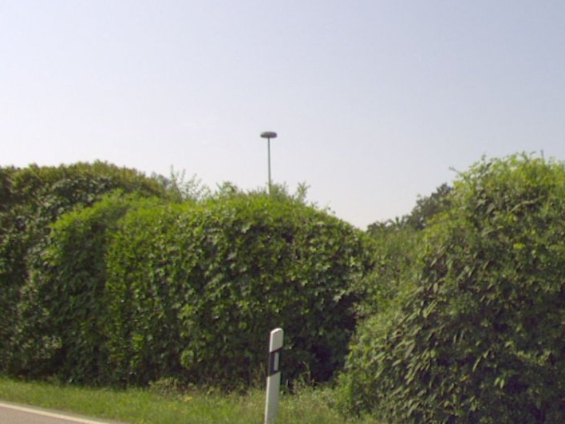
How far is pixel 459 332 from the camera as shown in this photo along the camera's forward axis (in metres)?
6.75

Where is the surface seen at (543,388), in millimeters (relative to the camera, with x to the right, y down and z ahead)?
(2101, 1383, 6140)

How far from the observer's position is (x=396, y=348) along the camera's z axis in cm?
779

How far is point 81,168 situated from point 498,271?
8713mm

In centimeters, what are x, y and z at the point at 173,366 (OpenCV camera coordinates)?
(-143, 203, 1095)

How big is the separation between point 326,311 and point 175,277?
231cm

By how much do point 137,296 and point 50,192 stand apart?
2.88m

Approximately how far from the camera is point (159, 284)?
36.2 ft

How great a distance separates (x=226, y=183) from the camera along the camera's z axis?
1192 cm

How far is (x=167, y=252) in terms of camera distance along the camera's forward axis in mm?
11051

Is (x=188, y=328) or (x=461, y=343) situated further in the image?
(x=188, y=328)

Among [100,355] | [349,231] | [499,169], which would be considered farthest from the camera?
[100,355]

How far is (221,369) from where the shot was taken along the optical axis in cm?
1219

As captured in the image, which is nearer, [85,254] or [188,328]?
[188,328]

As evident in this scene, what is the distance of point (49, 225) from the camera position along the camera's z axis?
13025 millimetres

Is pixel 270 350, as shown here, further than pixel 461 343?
Yes

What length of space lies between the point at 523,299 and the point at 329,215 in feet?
15.4

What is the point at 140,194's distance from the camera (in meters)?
13.2

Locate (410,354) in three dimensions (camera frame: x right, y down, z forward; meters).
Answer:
(1.22, 1.31, 7.43)

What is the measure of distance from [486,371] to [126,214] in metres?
7.15

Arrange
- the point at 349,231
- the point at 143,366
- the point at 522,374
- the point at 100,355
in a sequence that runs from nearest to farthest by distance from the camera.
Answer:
the point at 522,374, the point at 349,231, the point at 143,366, the point at 100,355

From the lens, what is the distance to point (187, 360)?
34.5 feet

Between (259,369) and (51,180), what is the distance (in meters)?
5.36
